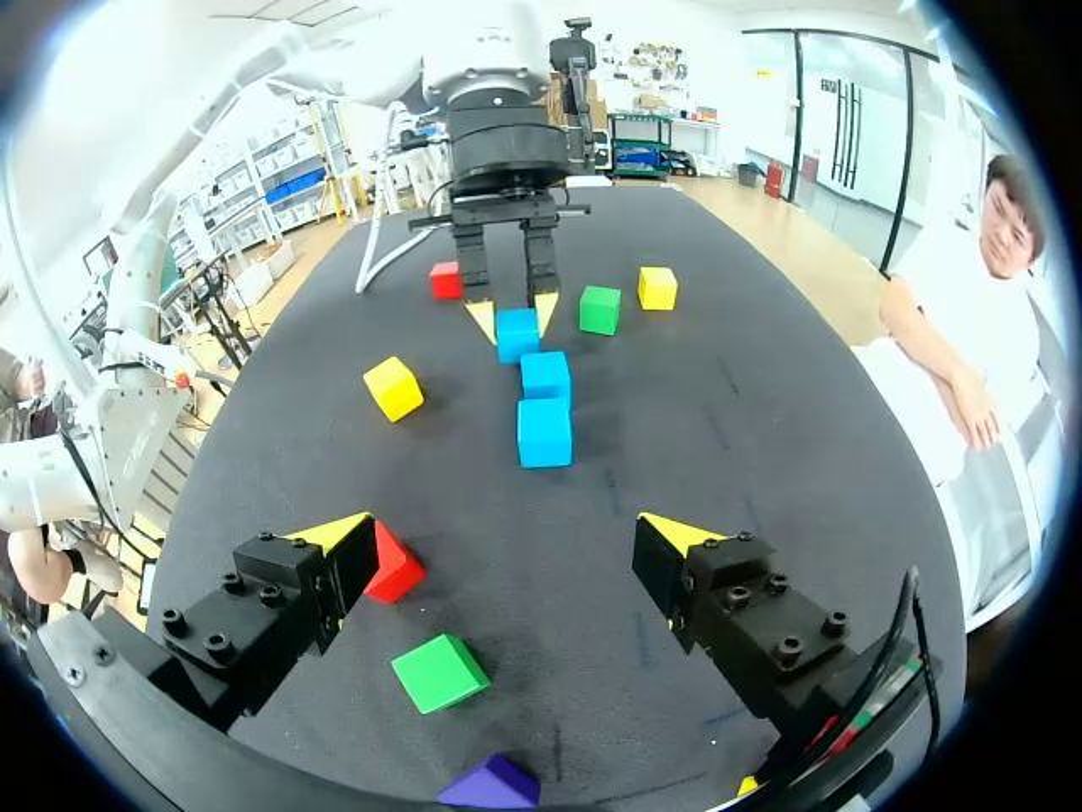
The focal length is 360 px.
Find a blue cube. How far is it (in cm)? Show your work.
Pixel: (543, 418)
Edge pixels: (545, 398), (545, 466)
Span in the image = 466 - 398 = 68 px
Real span ≈ 4.0 cm
Distance = focal length · real span / span in the image = 360 · 4.0 / 68 = 21.2 cm
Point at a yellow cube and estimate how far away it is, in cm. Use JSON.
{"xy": [393, 384], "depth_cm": 23.9}
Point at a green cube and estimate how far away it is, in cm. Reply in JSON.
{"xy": [599, 305], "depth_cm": 28.0}
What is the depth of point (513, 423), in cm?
24.2
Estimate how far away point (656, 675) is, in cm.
12.3
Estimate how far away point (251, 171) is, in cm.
283.2
